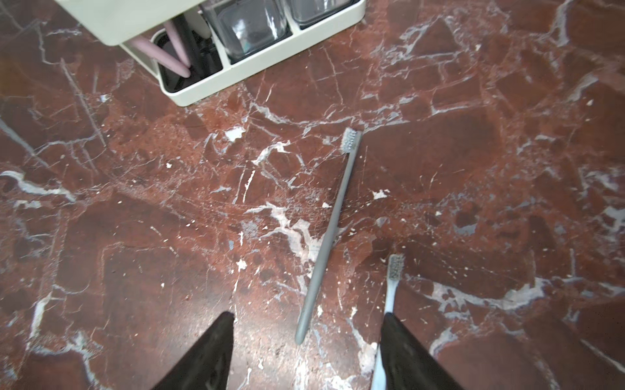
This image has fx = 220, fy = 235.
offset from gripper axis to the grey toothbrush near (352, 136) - right by 4.3 centimetres, up by 4.3 centimetres
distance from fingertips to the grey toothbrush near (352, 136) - 16.0 centimetres
